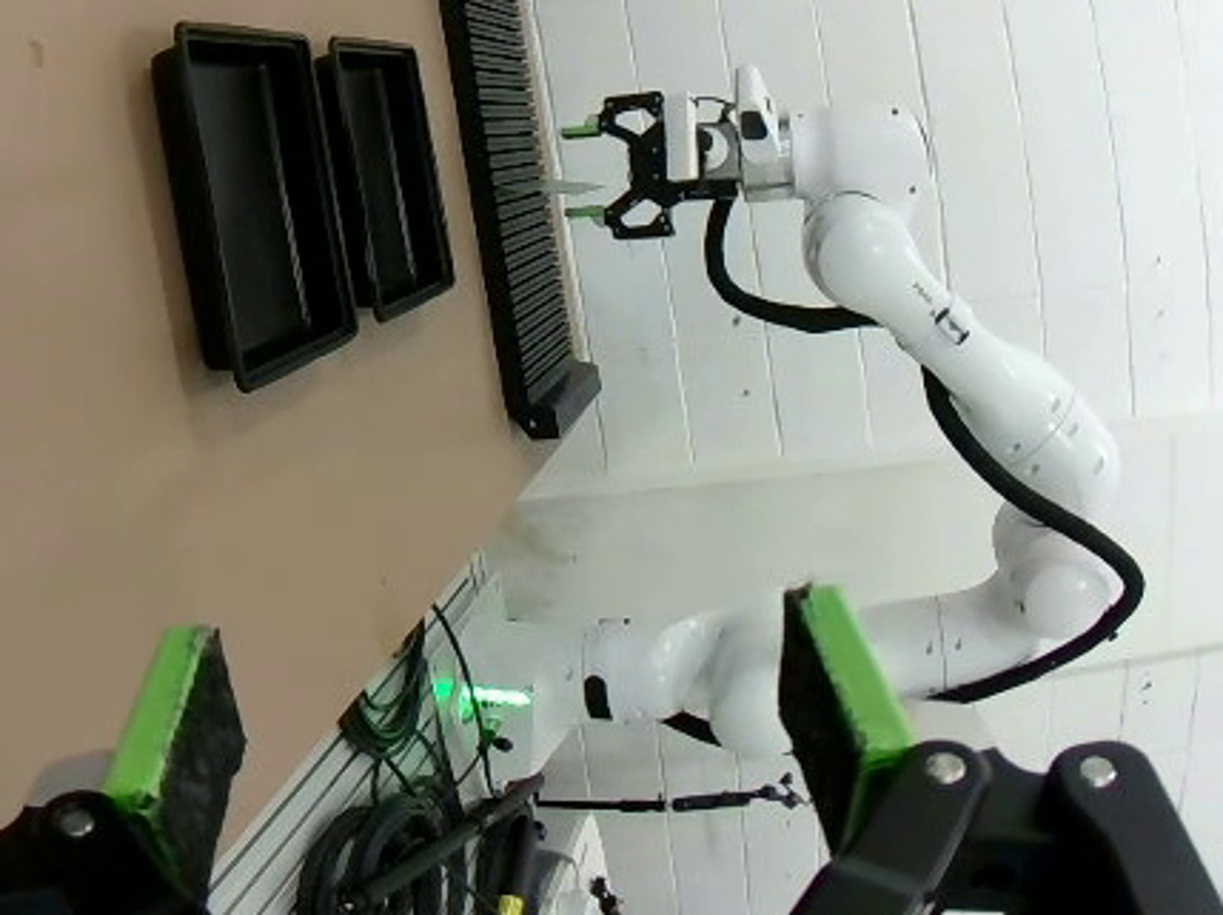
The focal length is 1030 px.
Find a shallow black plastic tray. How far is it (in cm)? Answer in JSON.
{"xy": [238, 89], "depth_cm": 57.3}
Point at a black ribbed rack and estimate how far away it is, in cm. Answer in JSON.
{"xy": [548, 383], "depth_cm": 101.0}
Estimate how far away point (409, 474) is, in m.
0.745
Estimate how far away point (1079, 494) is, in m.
0.828
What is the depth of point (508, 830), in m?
1.139
